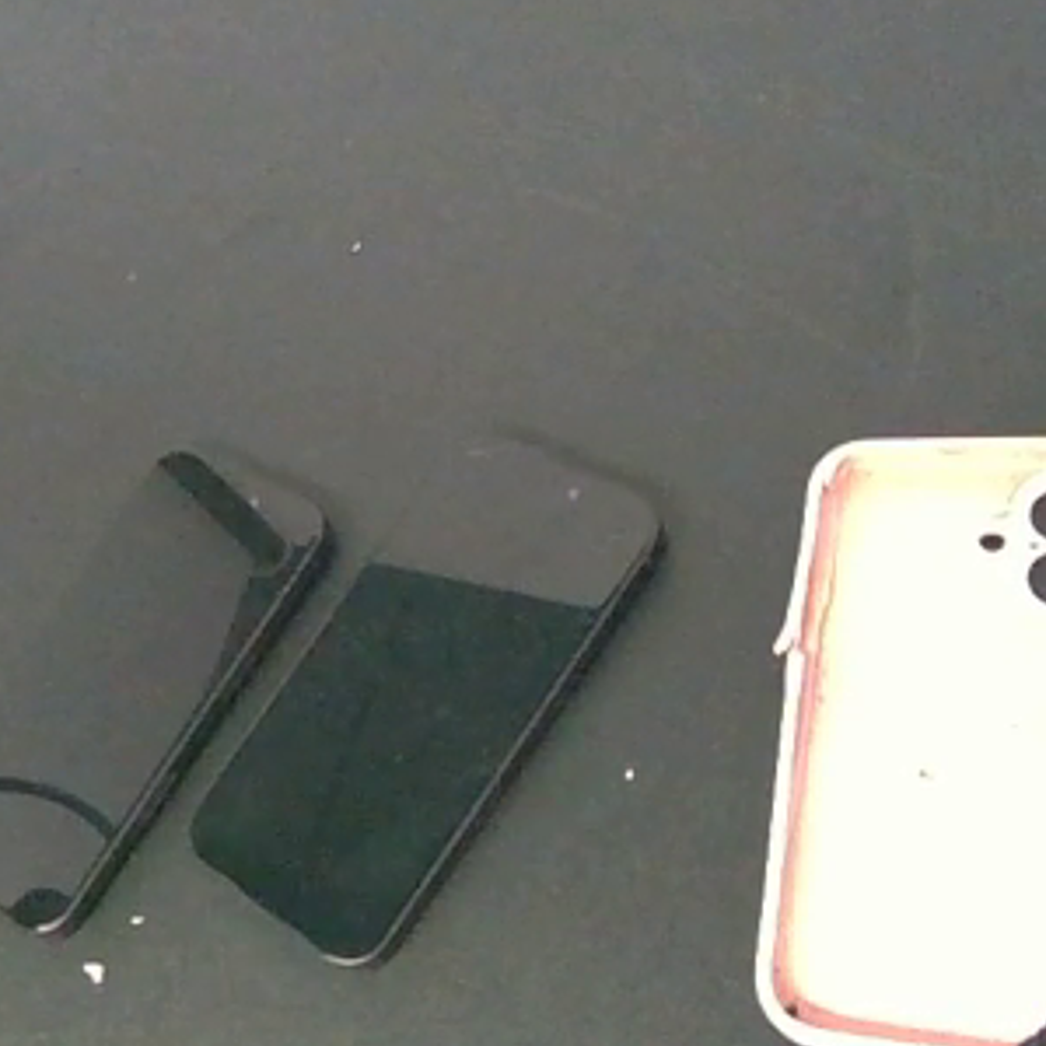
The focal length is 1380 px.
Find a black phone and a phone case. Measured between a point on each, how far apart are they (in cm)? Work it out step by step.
Black phone: at (372, 767), depth ≈ 36.4 cm
Phone case: at (956, 879), depth ≈ 30.3 cm
Difference in the image plane ≈ 13.0 cm
Depth difference = 36.4 − 30.3 = 6.1 cm
Straight-line distance = √(difference in the image plane² + depth difference²) = √(13.0² + 6.1²) = 14.4 cm
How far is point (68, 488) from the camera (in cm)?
45.3
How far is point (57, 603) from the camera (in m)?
0.43
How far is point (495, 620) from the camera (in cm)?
36.9
